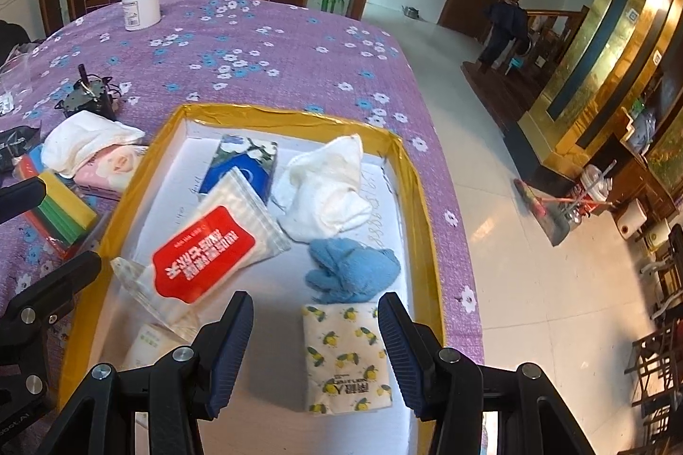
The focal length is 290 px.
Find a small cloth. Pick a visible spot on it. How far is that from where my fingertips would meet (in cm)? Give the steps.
Where the fingertips would meet: at (316, 301), depth ≈ 12.9 cm
Small cloth: at (354, 273), depth ≈ 18.3 cm
Forward = object depth − fingertip depth = 18.3 − 12.9 = 5.4 cm
Right of the fingertips ≈ 2.5 cm
Down from the fingertips ≈ -0.3 cm
Straight-line distance = √(forward² + right² + down²) = √(5.4² + 2.5² + (-0.3)²) = 6.0 cm
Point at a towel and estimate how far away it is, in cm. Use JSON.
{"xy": [317, 194], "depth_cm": 22.2}
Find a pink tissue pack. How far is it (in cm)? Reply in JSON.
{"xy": [105, 177], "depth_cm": 21.0}
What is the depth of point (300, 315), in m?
0.201
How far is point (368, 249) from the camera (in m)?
0.197
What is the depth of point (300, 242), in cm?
23.4
